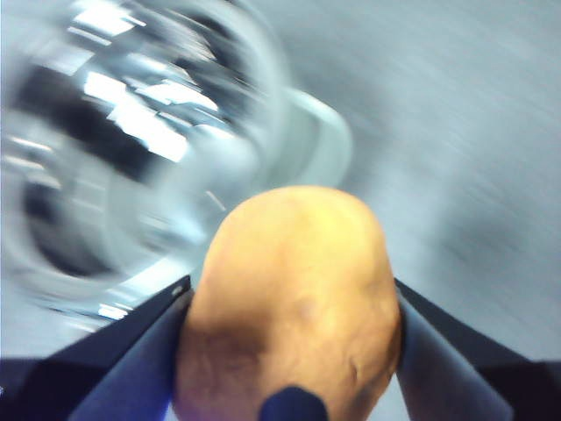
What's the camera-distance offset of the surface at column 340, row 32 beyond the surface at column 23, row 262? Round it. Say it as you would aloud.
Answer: six inches
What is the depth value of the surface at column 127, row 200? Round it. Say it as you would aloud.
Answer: thirteen inches
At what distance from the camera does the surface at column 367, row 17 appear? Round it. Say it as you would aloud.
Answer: sixteen inches
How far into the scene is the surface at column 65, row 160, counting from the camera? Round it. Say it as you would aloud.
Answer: thirteen inches
